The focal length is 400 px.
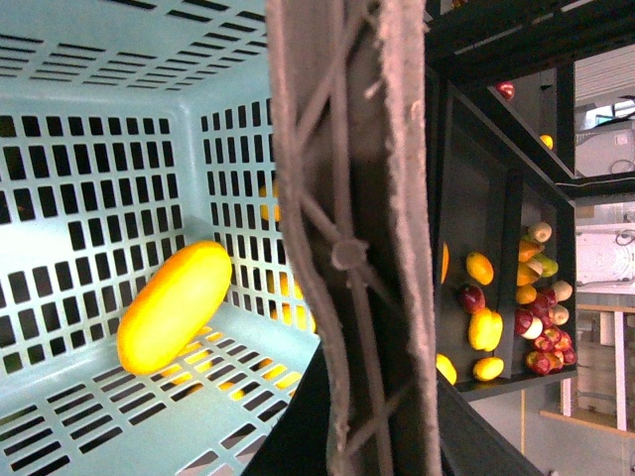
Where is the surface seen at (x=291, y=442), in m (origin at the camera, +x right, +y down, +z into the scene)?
(-0.004, 0.030, 0.059)

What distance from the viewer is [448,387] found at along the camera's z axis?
0.233 feet

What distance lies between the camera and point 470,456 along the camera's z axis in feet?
0.190

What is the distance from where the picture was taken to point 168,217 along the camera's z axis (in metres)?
0.157

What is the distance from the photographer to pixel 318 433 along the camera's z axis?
0.061m

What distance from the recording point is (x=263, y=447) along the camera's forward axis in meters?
0.058

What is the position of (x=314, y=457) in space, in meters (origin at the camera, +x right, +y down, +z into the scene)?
(0.000, 0.031, 0.057)

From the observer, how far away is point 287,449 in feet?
0.191

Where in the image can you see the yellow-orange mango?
(174, 307)

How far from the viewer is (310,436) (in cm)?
6.0

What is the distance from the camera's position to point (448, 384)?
0.072 metres
